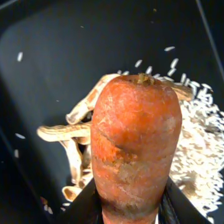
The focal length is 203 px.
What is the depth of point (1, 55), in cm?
14.1
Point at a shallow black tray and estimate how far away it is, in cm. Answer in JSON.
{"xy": [8, 82], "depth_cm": 14.5}
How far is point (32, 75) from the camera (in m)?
0.144
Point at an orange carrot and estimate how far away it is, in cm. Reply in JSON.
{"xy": [134, 149], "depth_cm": 6.4}
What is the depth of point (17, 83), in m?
0.145
